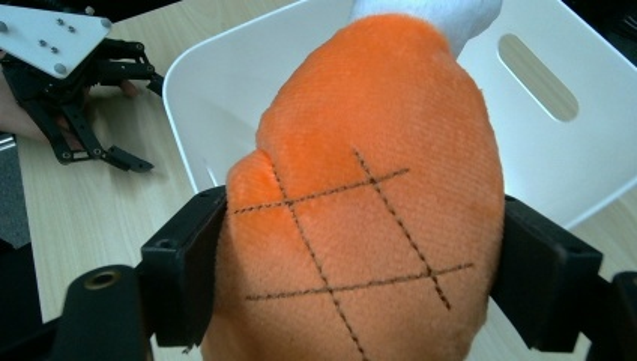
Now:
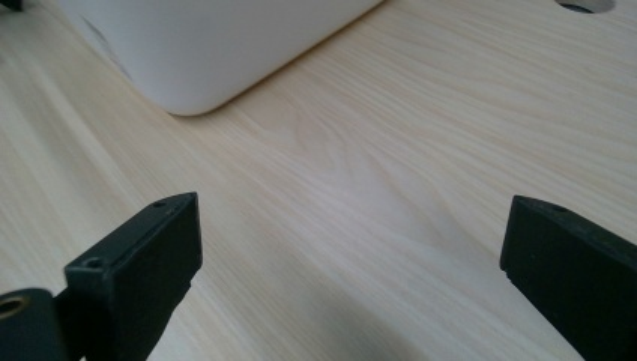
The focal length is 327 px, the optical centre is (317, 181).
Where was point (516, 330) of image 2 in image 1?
out of view
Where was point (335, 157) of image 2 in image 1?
out of view
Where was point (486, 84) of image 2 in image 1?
out of view
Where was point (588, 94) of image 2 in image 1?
out of view
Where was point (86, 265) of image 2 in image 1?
on the gripper
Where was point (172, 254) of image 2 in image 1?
on the gripper
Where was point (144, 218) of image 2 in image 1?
on the gripper
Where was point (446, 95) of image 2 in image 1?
out of view
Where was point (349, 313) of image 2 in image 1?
out of view
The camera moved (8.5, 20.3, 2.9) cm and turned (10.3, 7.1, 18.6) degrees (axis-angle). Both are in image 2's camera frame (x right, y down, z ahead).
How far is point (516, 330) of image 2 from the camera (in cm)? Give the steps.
In image 1: out of view, so can't triangulate
Estimated depth ≈ 14.4 cm
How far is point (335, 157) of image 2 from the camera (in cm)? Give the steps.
In image 1: out of view, so can't triangulate
Estimated depth ≈ 20.1 cm
